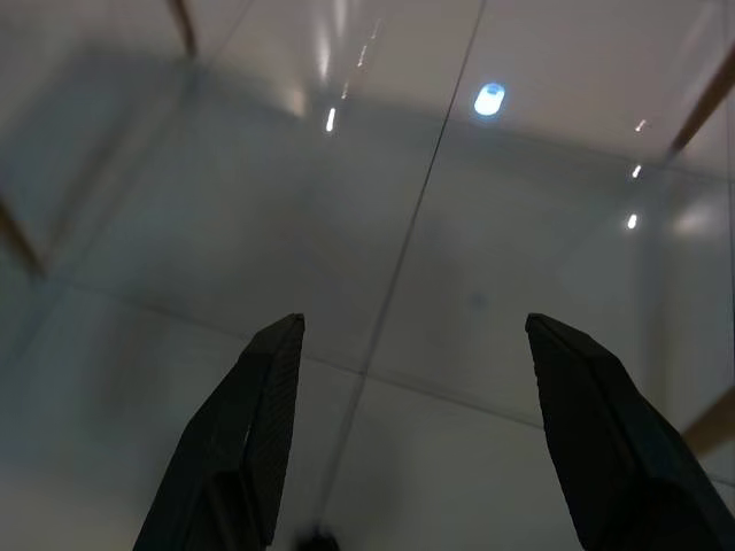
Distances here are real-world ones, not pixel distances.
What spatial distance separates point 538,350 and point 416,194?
2.429 feet

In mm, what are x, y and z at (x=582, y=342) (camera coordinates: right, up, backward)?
(42, -15, -90)

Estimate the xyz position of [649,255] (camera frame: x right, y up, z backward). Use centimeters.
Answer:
(48.4, 2.0, -80.1)

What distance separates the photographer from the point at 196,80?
3.098ft

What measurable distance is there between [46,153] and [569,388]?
42.79 inches

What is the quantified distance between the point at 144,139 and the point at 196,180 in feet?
0.49

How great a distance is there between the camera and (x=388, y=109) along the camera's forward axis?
2.892 ft

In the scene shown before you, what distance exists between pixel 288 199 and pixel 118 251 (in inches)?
12.27

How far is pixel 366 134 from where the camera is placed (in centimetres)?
87.1

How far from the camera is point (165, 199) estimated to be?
838mm

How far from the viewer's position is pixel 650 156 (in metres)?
0.83

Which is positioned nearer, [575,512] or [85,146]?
[575,512]

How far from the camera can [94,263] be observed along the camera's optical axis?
81.6 cm

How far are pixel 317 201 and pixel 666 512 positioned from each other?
792 mm

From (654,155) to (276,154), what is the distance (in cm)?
68.4

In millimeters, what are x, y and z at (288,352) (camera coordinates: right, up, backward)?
(-16, -17, -94)

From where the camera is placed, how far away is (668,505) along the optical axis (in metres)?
0.07

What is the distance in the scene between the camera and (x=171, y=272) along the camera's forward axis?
2.626 ft

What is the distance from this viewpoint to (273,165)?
2.805 ft

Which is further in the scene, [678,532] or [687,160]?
[687,160]

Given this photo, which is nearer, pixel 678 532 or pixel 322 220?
pixel 678 532
